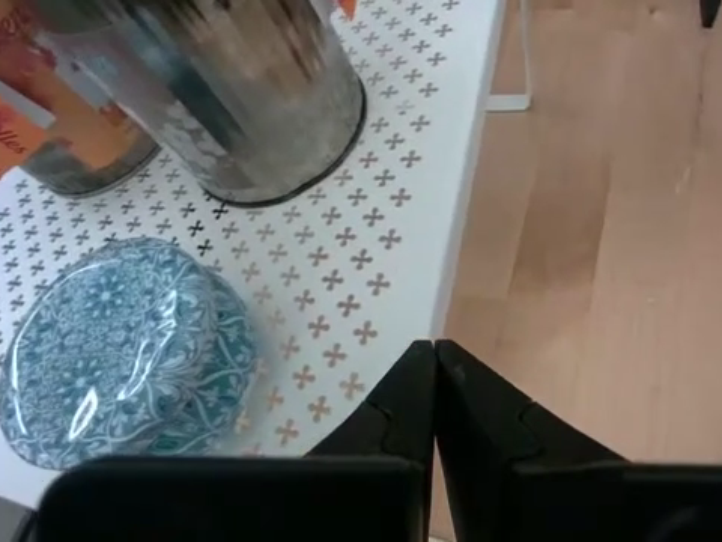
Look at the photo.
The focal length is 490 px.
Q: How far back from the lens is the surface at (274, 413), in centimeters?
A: 14.5 cm
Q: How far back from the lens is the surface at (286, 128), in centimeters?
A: 16.0 cm
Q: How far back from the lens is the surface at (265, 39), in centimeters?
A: 13.8 cm
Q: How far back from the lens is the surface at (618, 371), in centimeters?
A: 26.0 cm
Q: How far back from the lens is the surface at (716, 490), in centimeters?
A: 3.3 cm
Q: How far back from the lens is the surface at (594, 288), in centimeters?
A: 28.5 cm
